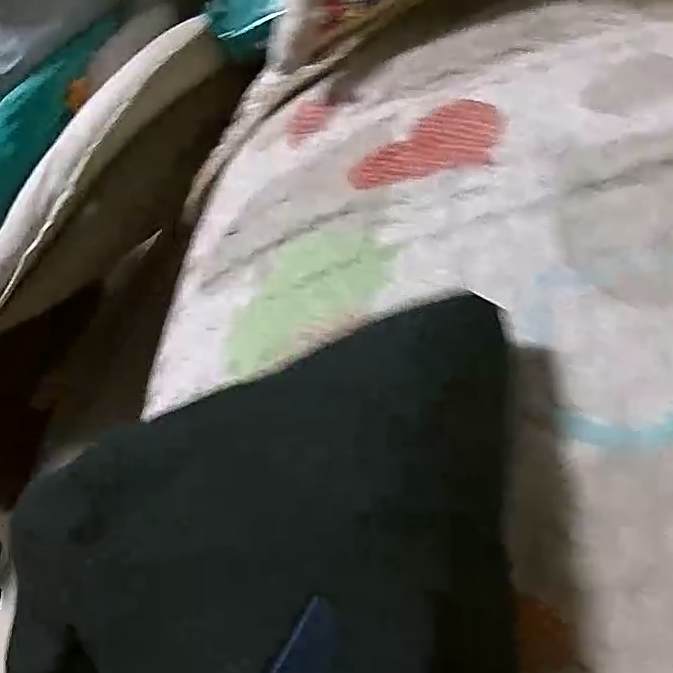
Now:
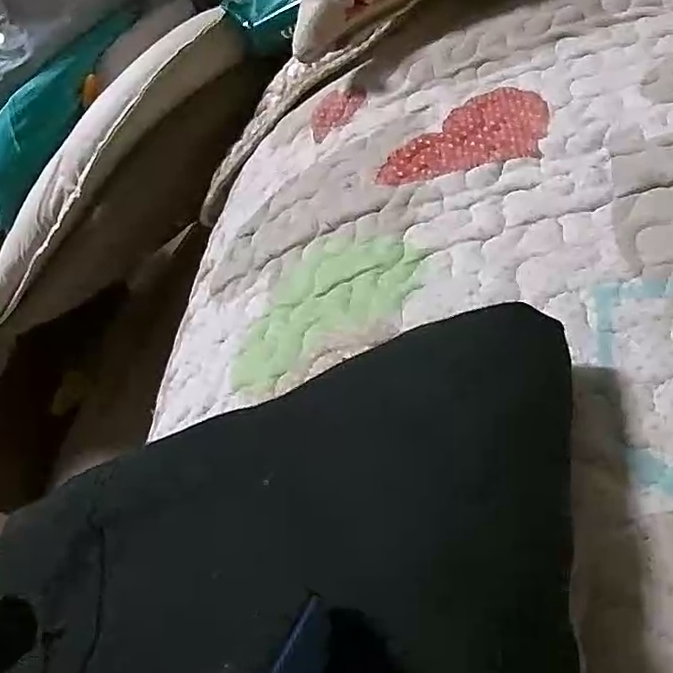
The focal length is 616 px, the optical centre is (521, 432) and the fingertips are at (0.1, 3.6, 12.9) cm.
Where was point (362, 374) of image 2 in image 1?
[343, 349]
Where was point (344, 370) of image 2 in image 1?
[326, 352]
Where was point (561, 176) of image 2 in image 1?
[509, 179]
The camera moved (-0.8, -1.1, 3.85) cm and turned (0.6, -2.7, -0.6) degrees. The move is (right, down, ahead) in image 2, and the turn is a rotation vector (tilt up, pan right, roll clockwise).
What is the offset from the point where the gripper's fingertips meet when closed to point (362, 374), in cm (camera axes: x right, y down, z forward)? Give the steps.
Match in image 1: (343, 349)
Lens distortion: too large to triangulate
Estimated depth ≈ 16.5 cm
Right of the camera = (x − centre x) × depth ÷ focal length = (362 − 521) × 16.5 ÷ 616 = -4.3 cm
Down from the camera = (y − centre y) × depth ÷ focal length = (374 − 432) × 16.5 ÷ 616 = -1.6 cm
Offset = (right, down, depth) − fingertips = (-4.3, -1.6, 16.5) − (0.1, 3.6, 12.9) = (-4.4, -5.2, 3.6) cm
Would the fingertips close on that exact spot? no
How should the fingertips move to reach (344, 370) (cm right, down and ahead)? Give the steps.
Match in image 1: (326, 352)
Lens distortion: too large to triangulate
Estimated depth ≈ 16.9 cm
Right of the camera ≈ -5.0 cm
Down from the camera ≈ -1.8 cm
Offset = (right, down, depth) − fingertips = (-5.0, -1.8, 16.9) − (0.1, 3.6, 12.9) = (-5.1, -5.4, 4.0) cm
Would the fingertips close on that exact spot? no
